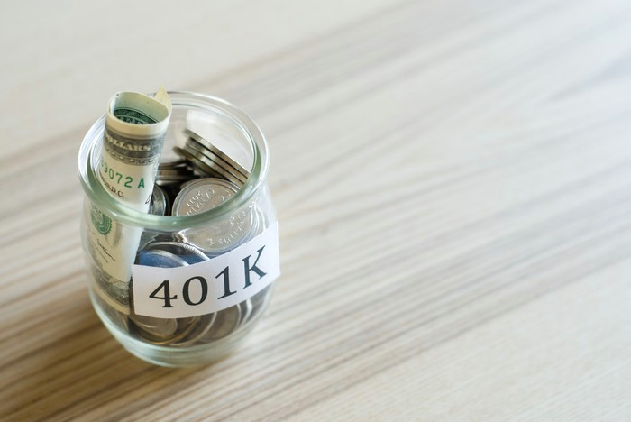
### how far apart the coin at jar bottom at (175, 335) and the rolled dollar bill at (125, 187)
Approximately 6.5 cm.

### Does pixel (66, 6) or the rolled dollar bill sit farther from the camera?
Pixel (66, 6).

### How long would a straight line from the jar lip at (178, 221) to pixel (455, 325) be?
Approximately 13.1 cm.

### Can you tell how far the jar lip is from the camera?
Approximately 37.9 cm.

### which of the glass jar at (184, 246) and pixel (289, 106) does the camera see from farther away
Pixel (289, 106).

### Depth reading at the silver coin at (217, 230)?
Approximately 40.4 cm.

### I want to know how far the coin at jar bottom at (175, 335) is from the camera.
Approximately 41.6 cm.

